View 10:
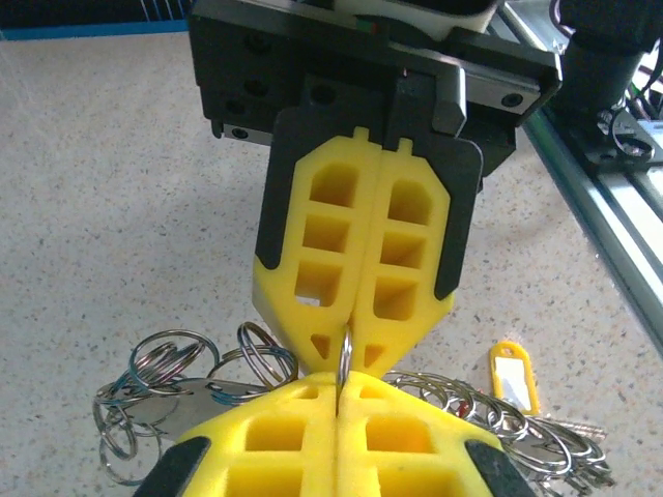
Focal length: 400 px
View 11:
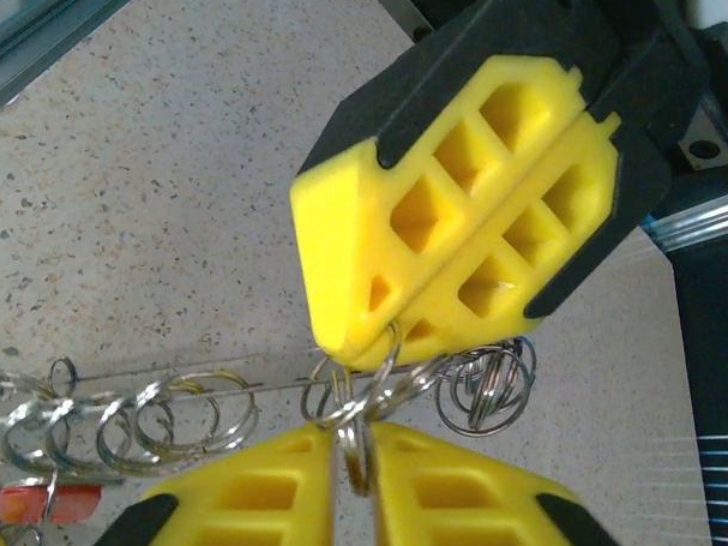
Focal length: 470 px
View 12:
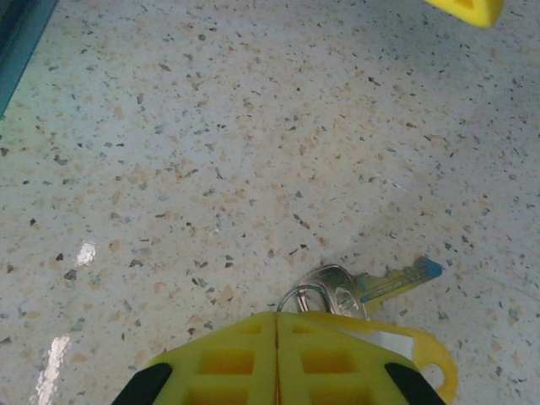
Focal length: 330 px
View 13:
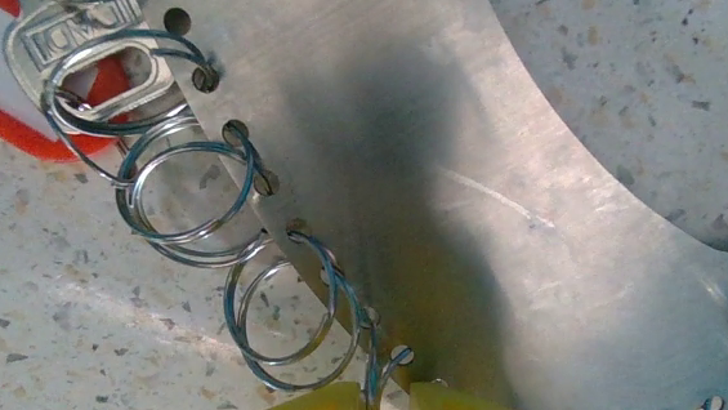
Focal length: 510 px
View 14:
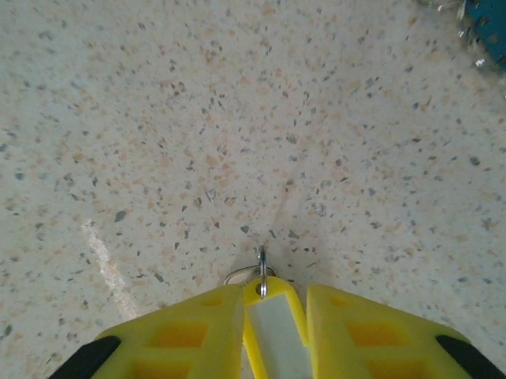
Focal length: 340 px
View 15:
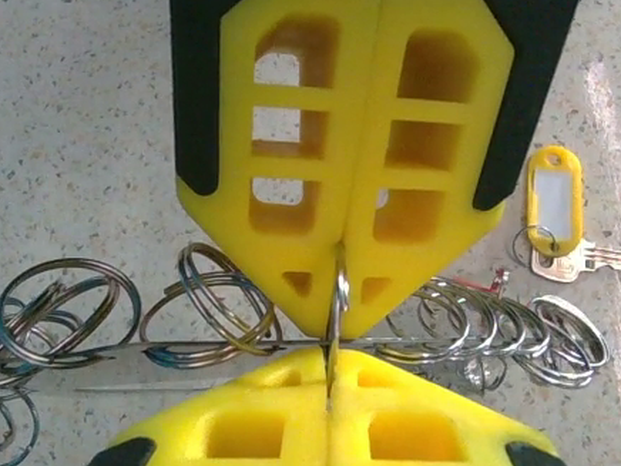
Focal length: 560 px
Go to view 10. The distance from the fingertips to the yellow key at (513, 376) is 17 cm.
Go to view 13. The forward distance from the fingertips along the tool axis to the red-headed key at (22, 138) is 1 cm.
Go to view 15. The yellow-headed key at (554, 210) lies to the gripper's right.
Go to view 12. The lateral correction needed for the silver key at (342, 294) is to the right.
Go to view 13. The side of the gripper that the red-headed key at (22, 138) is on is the left.
